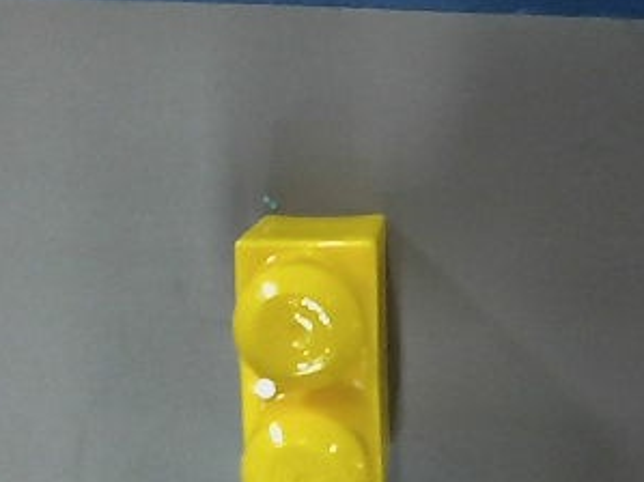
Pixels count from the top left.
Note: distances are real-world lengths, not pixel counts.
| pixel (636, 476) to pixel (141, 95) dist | 159 millimetres |
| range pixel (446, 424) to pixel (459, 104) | 82 millimetres |
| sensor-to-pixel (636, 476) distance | 253 millimetres |
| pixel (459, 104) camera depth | 242 millimetres |
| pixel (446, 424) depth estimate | 257 millimetres |
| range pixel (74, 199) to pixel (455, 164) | 97 millimetres |
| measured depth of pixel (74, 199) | 257 millimetres |
